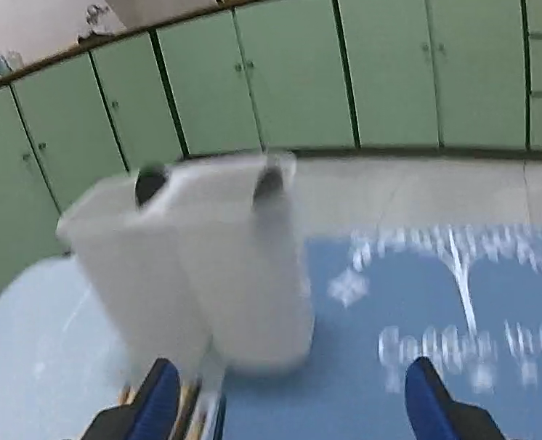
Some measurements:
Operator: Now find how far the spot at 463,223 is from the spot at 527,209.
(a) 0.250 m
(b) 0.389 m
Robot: (a) 0.250 m
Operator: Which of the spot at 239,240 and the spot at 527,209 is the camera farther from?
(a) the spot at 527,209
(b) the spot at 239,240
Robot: (a) the spot at 527,209
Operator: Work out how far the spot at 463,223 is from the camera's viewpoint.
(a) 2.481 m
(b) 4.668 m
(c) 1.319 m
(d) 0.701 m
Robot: (c) 1.319 m
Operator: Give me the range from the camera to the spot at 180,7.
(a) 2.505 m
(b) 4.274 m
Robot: (a) 2.505 m
